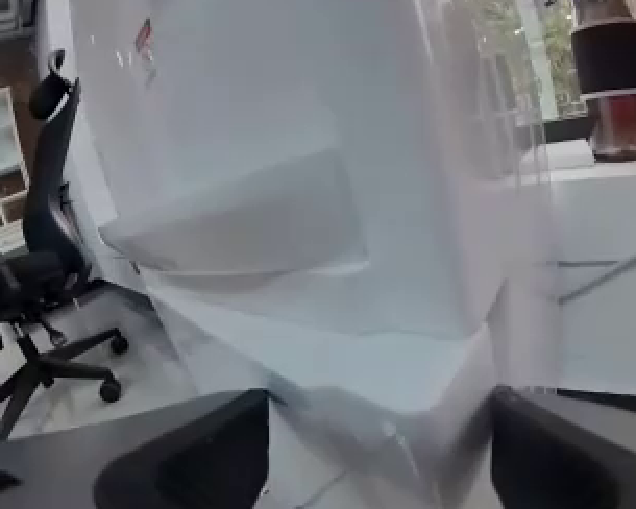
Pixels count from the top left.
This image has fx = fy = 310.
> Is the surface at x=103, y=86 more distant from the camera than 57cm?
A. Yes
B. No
B. No
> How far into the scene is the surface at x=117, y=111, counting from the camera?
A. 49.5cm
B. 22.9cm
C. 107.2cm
B. 22.9cm
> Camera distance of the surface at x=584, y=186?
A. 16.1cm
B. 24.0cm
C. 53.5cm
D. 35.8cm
B. 24.0cm
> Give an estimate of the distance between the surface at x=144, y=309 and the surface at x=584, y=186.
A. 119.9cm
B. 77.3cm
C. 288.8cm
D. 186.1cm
D. 186.1cm
